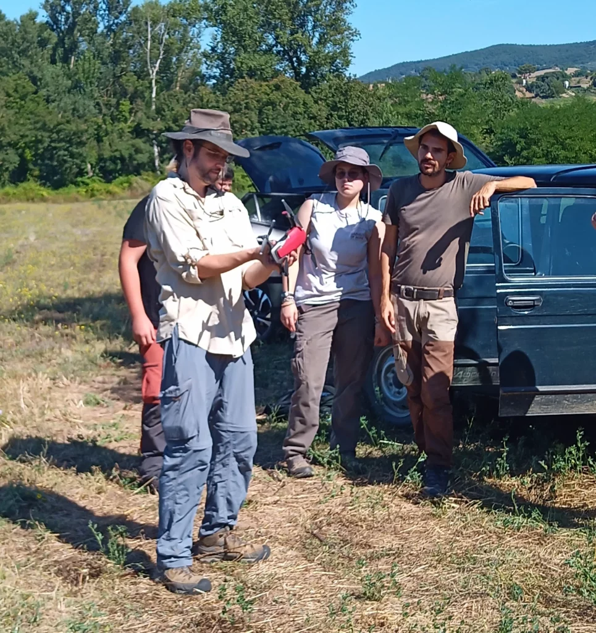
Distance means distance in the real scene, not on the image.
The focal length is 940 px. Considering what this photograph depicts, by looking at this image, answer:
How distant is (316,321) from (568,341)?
146 cm

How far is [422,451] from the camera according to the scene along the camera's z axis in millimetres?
5652

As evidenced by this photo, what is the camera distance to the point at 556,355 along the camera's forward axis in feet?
16.8

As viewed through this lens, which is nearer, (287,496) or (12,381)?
(287,496)

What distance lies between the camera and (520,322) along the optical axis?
5.14m

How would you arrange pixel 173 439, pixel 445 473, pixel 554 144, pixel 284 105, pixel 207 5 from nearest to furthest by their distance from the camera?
1. pixel 173 439
2. pixel 445 473
3. pixel 554 144
4. pixel 284 105
5. pixel 207 5

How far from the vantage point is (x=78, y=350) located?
30.3 feet

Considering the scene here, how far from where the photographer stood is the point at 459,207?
505 centimetres

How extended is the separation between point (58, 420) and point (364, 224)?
9.50ft

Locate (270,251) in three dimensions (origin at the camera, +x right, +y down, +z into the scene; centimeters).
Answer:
(-11, -26, 373)

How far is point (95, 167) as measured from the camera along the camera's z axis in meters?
49.9

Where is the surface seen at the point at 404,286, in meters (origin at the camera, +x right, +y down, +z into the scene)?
(0.59, -0.17, 5.21)

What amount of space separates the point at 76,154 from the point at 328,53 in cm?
2002

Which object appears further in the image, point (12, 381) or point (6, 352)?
point (6, 352)

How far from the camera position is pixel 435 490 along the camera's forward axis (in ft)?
17.1

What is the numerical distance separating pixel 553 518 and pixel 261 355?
14.4ft

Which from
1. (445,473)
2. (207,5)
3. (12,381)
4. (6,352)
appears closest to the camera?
(445,473)

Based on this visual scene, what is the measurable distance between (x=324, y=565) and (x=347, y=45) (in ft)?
199

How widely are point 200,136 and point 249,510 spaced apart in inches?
86.3

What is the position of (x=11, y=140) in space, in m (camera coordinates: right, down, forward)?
(-14.73, -9.03, 48.38)

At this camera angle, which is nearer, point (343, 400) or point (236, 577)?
point (236, 577)

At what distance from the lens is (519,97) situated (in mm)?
24266

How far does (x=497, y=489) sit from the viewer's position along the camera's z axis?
5371 mm
